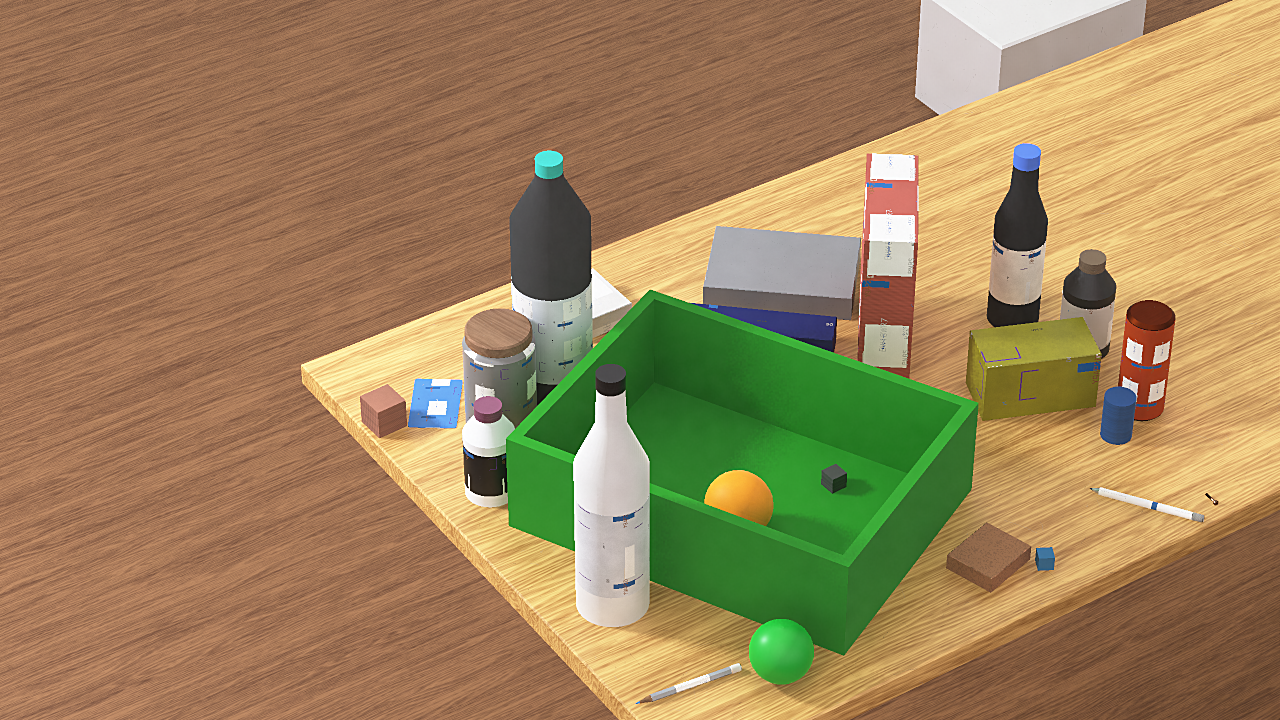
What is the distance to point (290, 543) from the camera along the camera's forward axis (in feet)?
14.646

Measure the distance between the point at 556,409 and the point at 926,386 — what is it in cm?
39.3

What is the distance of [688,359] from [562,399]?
0.209 meters

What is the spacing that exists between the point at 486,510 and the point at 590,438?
0.294 metres

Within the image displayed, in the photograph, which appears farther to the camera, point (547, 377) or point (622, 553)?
point (547, 377)

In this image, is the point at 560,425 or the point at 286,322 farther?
the point at 286,322

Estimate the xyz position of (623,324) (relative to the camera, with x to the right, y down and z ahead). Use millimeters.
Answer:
(-18, -39, 3464)

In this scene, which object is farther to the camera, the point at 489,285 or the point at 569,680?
the point at 489,285

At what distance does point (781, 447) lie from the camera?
3.482 m

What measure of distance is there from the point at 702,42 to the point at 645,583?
237.4 cm

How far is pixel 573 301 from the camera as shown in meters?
3.449

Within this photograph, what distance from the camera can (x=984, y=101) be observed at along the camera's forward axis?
13.210 ft

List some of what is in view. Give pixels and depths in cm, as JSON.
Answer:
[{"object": "box", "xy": [888, 262], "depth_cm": 345.7}]

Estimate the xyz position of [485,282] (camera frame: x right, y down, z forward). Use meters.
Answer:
(-0.240, -0.120, 4.946)

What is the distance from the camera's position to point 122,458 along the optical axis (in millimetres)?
4611

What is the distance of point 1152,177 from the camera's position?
3.894 meters

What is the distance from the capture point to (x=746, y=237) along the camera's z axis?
3741mm

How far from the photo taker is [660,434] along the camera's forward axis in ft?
11.483
